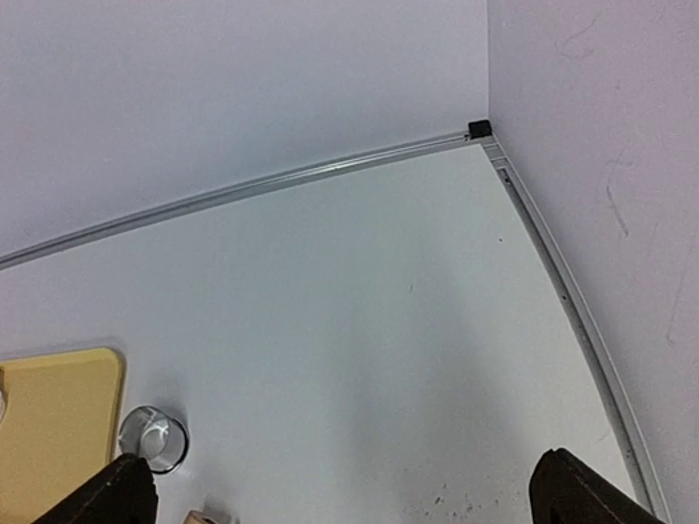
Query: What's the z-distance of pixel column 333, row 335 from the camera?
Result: About 17.1 inches.
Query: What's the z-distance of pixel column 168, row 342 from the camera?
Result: About 18.3 inches.
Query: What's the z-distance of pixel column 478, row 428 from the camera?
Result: About 13.8 inches.
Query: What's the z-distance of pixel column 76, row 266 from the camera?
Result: About 22.8 inches.
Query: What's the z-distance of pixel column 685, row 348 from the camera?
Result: About 10.1 inches.
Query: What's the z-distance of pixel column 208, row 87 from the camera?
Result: About 19.9 inches.
